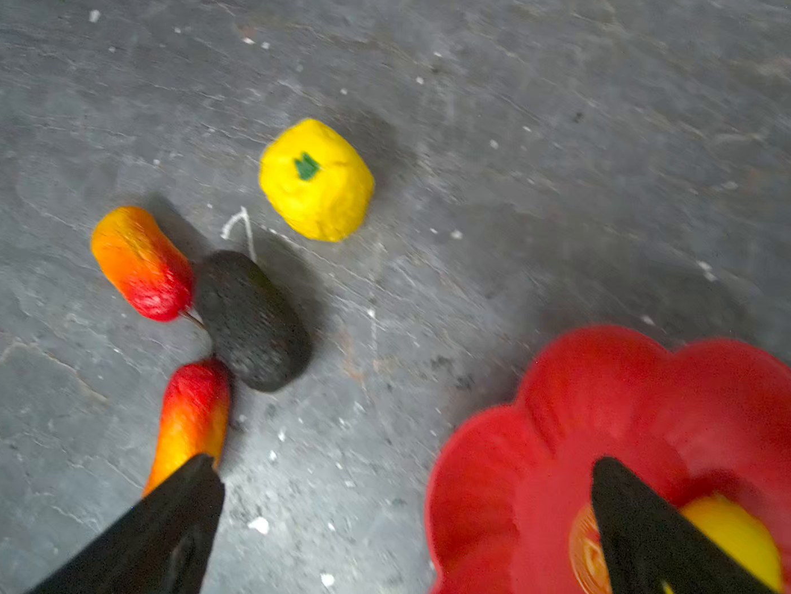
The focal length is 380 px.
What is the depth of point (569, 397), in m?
0.226
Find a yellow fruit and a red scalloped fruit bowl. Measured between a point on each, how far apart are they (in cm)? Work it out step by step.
Yellow fruit: at (314, 173), depth ≈ 21.8 cm
Red scalloped fruit bowl: at (708, 416), depth ≈ 22.3 cm
Difference across the image ≈ 26.4 cm
Depth difference = 22.3 - 21.8 = 0.5 cm
Distance = sqrt(difference across the image^2 + depth difference^2) = sqrt(26.4^2 + 0.5^2) = 26.4 cm
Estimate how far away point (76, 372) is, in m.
0.265
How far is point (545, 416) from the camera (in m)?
0.227
